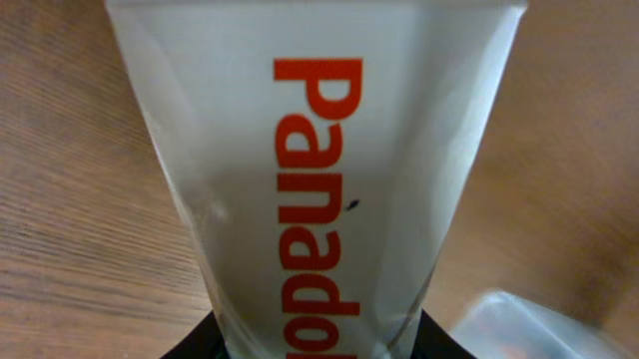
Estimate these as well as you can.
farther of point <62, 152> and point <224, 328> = point <62, 152>
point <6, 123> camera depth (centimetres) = 11
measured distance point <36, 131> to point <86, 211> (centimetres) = 3
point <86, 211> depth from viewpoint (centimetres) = 13
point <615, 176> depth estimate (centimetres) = 26
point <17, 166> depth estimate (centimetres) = 11
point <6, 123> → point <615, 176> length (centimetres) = 37
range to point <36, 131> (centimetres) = 11
